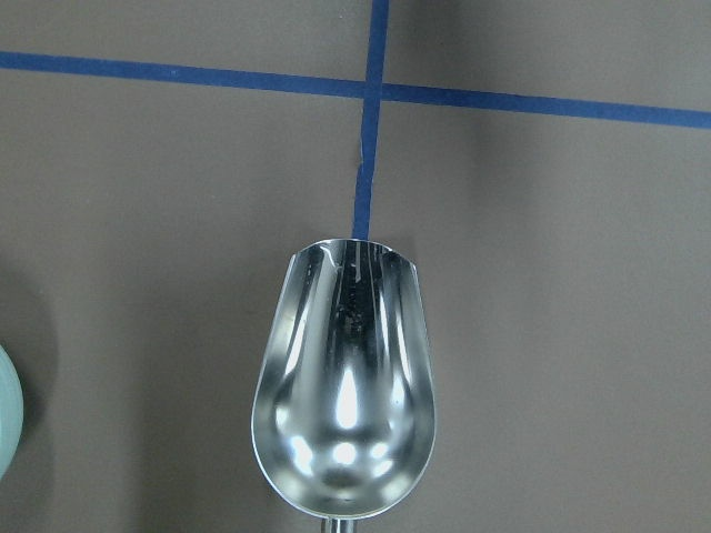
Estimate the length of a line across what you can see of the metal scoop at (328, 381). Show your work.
Actual span ≈ 9.7 cm
Endpoints: (262, 367), (434, 405)
Span in pixels = √((434 - 262)² + (405 - 367)²) = 176 px
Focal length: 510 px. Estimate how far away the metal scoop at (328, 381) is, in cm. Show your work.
Distance = focal length × actual span / span in pixels = 510 × 9.7 / 176 = 28.1 cm
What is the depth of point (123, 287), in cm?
30.5
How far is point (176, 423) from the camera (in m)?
0.306
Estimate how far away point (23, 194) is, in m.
0.303
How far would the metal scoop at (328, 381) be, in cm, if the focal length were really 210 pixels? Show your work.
Distance = focal length × actual span / span in pixels = 210 × 9.7 / 176 = 11.6 cm
